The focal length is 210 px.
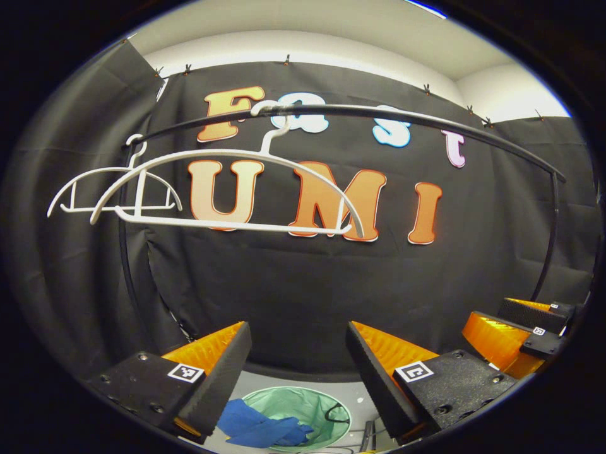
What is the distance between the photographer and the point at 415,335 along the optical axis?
870 millimetres

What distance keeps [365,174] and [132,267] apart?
1045 millimetres

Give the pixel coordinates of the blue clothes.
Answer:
(261, 429)

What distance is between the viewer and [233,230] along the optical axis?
0.742 m

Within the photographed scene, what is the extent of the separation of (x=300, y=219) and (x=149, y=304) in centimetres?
82.6

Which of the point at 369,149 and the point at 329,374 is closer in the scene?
the point at 369,149

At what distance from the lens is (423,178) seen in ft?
2.335

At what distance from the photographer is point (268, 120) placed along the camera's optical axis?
674 millimetres

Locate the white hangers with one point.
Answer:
[226,189]

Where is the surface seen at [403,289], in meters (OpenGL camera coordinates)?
(0.463, -0.322, -0.805)

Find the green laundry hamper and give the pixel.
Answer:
[314, 403]

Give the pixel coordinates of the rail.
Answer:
[403, 116]

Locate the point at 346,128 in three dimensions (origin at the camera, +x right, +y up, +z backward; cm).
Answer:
(17.1, 43.7, -68.8)

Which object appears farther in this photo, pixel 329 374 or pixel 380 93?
pixel 329 374

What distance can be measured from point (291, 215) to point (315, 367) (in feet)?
3.094

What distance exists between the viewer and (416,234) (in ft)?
2.468

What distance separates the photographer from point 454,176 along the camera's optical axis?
0.700m

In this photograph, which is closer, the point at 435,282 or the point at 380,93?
the point at 380,93

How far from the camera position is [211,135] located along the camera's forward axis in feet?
2.196

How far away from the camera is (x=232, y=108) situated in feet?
2.161

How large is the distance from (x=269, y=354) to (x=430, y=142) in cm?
138.8
